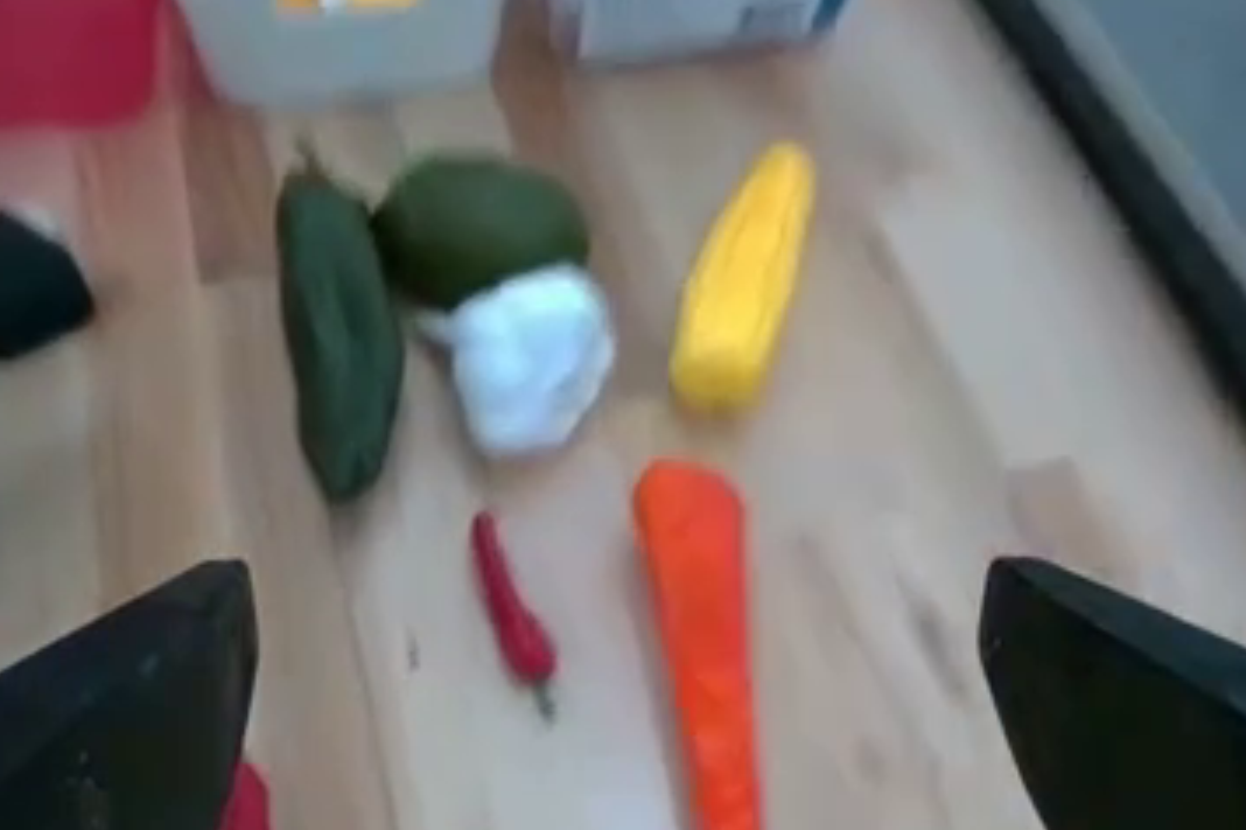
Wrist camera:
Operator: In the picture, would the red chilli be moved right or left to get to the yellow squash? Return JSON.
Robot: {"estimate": "right"}
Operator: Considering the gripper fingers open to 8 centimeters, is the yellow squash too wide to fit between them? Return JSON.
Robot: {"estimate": false}
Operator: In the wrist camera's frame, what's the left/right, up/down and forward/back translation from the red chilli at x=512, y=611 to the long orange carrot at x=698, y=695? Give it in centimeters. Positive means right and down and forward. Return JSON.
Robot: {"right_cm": 5.3, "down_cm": 2.0, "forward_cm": -2.6}
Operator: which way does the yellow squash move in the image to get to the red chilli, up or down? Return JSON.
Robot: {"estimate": "down"}
